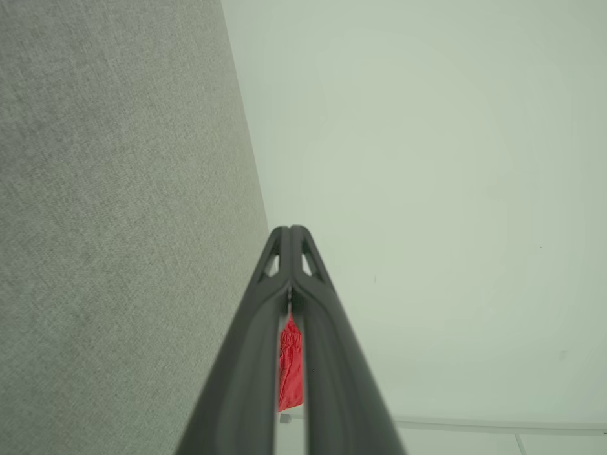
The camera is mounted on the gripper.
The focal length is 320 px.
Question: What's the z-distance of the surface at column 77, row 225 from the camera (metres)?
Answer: approx. 0.148 metres

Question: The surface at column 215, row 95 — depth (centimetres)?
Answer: approx. 29.9 centimetres

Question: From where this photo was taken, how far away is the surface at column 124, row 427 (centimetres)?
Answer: approx. 19.0 centimetres

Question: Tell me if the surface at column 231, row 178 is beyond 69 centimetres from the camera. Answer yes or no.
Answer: no

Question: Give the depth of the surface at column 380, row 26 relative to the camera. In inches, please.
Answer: approx. 18.1 inches

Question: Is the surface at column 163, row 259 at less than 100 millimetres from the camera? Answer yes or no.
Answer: no

